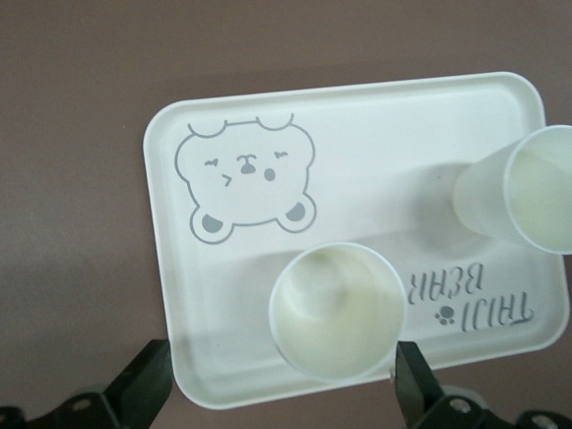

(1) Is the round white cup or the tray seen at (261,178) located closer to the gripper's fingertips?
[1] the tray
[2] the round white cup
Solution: 1
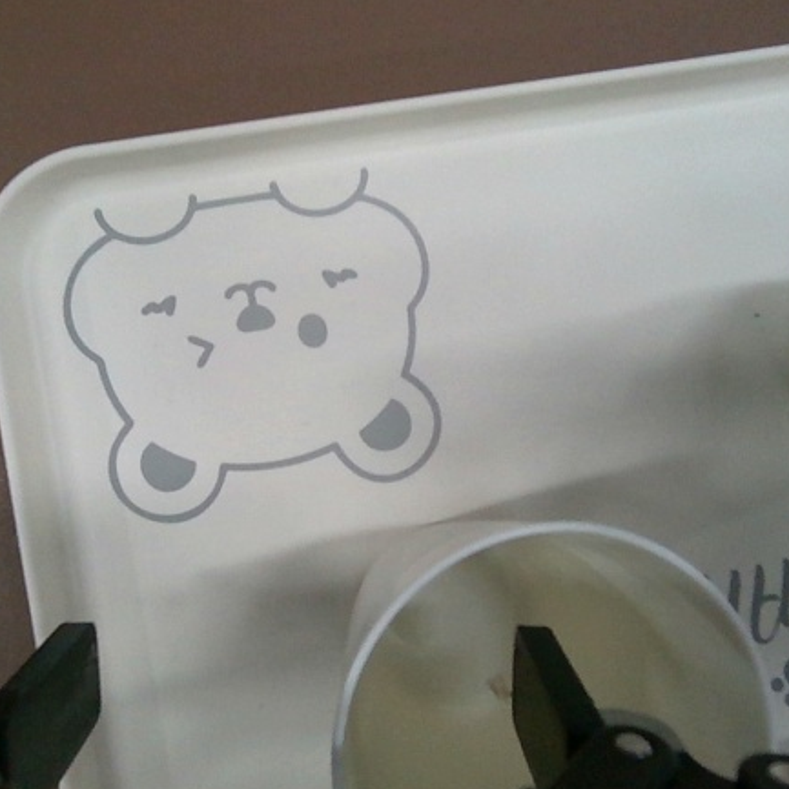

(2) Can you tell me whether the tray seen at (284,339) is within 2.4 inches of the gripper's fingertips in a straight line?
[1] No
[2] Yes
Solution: 1
